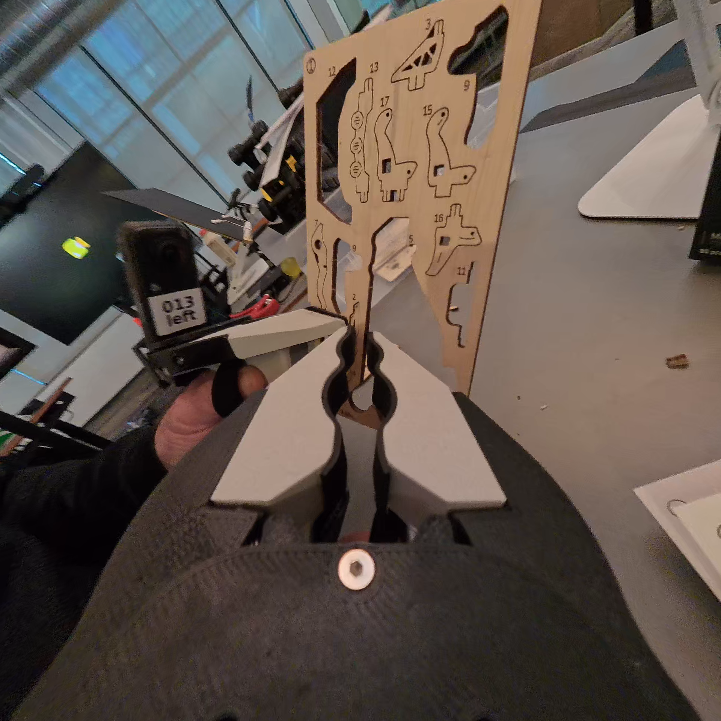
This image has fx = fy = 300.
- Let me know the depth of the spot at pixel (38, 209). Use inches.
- The range from the camera to the spot at pixel (38, 209) is 103.4 in.
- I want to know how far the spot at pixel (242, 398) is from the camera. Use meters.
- The distance between the lens and the spot at pixel (242, 398) is 0.181 m.
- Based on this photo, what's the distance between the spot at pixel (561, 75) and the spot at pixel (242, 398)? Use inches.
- The spot at pixel (561, 75) and the spot at pixel (242, 398) sit about 28.4 in from each other.
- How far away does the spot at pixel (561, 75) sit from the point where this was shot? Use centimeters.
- Looking through the camera, the spot at pixel (561, 75) is about 50.5 cm away.
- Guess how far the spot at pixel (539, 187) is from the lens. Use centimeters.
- Along the camera's viewing axis, the spot at pixel (539, 187) is 34.5 cm out.
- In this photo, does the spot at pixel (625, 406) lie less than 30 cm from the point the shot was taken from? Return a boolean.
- True
